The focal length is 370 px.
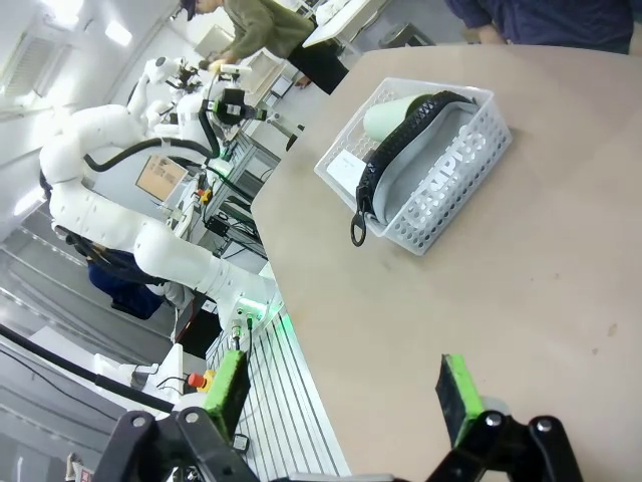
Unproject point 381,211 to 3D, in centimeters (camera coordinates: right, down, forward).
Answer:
(7.7, -4.8, 41.5)

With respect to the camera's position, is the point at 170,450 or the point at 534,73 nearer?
the point at 170,450

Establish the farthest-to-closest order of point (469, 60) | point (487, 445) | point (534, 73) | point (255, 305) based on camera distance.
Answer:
point (255, 305) > point (469, 60) > point (534, 73) > point (487, 445)

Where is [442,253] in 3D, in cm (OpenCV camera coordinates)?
(15.4, 0.1, 42.3)

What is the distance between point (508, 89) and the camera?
0.425 m

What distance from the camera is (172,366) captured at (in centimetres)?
109.3

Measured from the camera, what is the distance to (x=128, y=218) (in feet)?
2.638

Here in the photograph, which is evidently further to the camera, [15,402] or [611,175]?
[15,402]

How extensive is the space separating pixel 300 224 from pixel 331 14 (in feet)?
5.205

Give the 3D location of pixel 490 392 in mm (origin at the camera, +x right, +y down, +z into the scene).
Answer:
(157, 125, 286)

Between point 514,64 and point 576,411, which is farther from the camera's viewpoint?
point 514,64

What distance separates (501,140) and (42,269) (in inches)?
152.01

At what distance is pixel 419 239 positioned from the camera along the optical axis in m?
0.422

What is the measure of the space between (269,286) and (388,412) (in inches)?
25.30

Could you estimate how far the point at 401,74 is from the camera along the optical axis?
0.759 m

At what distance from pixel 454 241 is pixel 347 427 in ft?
0.854

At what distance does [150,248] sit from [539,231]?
0.790 meters

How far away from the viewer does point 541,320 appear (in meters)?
0.274

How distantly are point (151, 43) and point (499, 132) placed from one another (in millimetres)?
4477

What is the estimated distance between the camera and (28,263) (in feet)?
9.282

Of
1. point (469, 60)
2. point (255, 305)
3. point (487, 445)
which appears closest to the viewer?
point (487, 445)

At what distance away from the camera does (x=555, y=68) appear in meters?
0.356

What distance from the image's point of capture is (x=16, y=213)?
3.062 m
